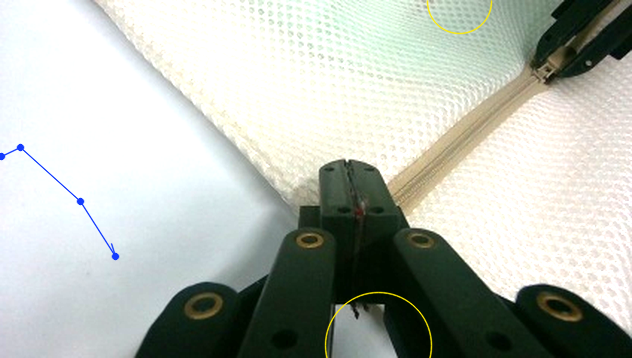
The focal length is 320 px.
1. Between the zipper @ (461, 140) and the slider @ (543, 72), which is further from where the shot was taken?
slider
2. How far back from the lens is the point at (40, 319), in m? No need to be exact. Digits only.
0.09
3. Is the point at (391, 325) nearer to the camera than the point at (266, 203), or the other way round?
point at (391, 325)
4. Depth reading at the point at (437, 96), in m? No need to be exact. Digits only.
0.15
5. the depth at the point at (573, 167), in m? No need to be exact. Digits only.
0.14
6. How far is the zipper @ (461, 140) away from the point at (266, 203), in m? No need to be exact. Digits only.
0.08
